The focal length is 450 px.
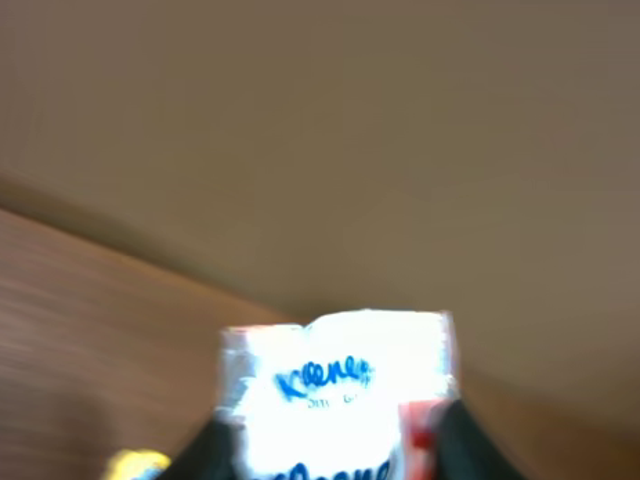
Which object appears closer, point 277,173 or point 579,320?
point 277,173

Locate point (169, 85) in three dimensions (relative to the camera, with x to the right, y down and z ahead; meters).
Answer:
(-0.148, -0.153, 0.450)

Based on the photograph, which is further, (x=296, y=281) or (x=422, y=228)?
(x=296, y=281)

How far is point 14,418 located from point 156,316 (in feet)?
0.557

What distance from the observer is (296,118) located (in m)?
0.463

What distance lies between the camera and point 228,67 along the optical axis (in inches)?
17.02

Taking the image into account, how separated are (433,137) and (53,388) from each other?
0.460 m

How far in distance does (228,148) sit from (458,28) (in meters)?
0.260

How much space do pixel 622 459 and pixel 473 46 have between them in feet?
2.532

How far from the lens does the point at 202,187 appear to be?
53.5 centimetres

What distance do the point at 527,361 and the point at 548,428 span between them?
0.114m

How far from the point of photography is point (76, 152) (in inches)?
20.29

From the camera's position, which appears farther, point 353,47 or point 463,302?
point 463,302

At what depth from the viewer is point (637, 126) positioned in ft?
1.424

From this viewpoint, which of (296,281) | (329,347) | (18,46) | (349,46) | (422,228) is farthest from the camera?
(296,281)

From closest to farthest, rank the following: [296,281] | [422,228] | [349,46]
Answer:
[349,46]
[422,228]
[296,281]

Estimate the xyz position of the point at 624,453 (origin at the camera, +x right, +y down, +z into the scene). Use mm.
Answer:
(543, 380, 765)

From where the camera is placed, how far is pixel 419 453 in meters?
0.080

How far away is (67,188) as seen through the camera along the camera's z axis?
1.806 ft

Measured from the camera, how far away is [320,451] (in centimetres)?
7.8

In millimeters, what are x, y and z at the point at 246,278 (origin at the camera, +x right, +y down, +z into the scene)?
(-102, 54, 636)

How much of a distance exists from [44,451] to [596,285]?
0.669 meters

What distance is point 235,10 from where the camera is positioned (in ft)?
1.301
